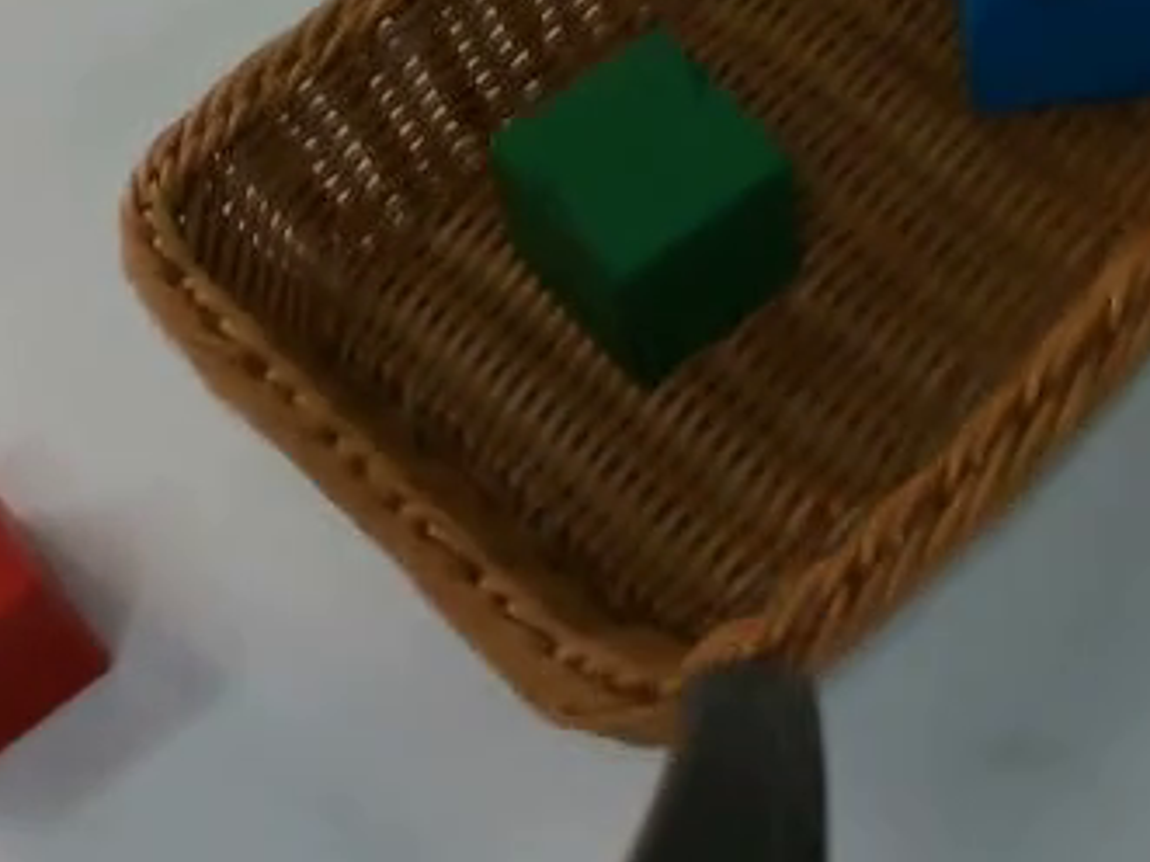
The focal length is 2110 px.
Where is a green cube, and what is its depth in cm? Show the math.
Pixel: (647, 192)
Edges: (559, 91), (742, 314)
Apparent span = √((742 − 559)² + (314 − 91)²) = 288 px
Actual span ≈ 6.7 cm
Distance = focal length × actual span ÷ apparent span = 2110 × 6.7 ÷ 288 = 49.1 cm
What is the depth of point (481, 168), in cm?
52.9
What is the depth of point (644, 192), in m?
0.459
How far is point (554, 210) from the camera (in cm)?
46.1
